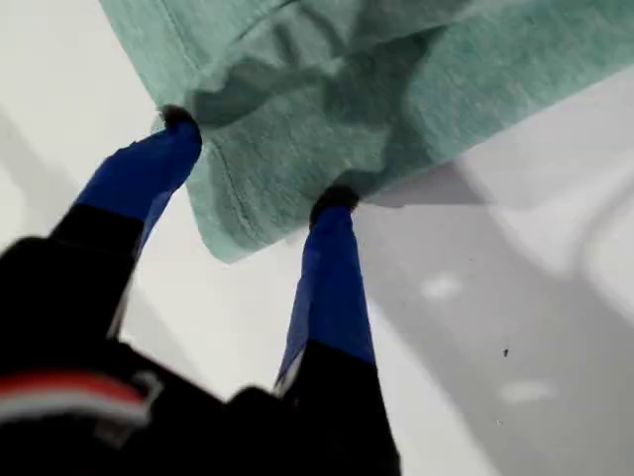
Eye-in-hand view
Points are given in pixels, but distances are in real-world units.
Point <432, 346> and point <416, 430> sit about 48 mm from each other.
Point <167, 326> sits 247 mm from the camera.
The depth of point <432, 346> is 173 mm.
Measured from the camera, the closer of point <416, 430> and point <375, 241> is point <375, 241>.
